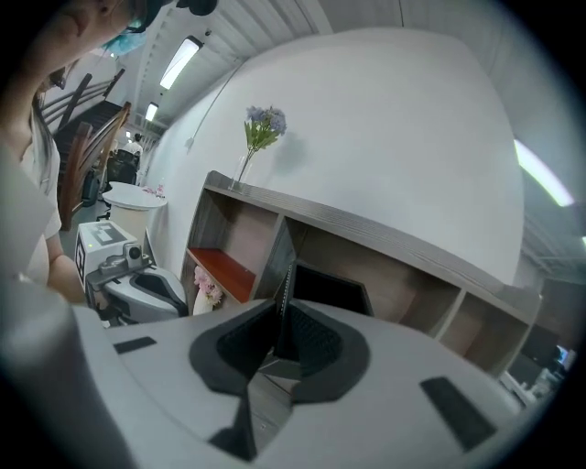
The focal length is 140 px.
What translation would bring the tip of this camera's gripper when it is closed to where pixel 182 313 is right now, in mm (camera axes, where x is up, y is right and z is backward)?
(-29, -101, -3)

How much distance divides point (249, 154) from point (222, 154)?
15.57 inches

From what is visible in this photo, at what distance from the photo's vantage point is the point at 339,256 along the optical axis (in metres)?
0.32

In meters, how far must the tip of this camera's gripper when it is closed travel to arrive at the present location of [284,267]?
0.21

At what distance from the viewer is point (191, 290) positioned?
17.94 inches

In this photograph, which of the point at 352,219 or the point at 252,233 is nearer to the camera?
the point at 352,219

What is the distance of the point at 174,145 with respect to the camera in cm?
136.0

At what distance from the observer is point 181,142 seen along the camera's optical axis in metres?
1.17

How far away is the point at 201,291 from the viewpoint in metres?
0.45

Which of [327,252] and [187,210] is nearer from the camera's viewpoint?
[327,252]

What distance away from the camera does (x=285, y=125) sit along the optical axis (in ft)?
1.13

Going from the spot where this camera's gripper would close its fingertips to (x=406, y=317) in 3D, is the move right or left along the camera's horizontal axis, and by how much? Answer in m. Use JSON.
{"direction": "right", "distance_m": 0.262}

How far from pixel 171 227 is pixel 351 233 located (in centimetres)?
128.4

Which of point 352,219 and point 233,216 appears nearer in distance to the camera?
point 352,219

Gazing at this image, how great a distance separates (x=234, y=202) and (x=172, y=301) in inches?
17.14

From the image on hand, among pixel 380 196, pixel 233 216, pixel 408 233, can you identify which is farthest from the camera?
pixel 233 216

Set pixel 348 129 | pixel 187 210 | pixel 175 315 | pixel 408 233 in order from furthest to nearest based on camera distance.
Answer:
pixel 187 210, pixel 348 129, pixel 408 233, pixel 175 315

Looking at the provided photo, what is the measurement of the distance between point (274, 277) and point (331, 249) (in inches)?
6.07

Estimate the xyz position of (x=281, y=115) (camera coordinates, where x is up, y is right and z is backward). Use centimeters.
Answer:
(34.1, -2.0, -32.8)

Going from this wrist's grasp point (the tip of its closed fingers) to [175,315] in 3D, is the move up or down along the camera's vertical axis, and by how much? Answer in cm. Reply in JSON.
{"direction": "down", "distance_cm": 2.9}

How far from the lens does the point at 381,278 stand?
10.63 inches

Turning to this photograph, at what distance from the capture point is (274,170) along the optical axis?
1.551ft

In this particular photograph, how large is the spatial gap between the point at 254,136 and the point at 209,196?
0.23 metres

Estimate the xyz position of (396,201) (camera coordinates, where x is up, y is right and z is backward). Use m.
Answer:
(0.081, 0.267, -0.288)

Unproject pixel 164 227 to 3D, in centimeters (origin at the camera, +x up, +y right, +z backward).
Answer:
(5.8, -117.0, -104.6)

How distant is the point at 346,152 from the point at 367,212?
0.631 ft

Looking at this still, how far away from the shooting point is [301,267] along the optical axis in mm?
133
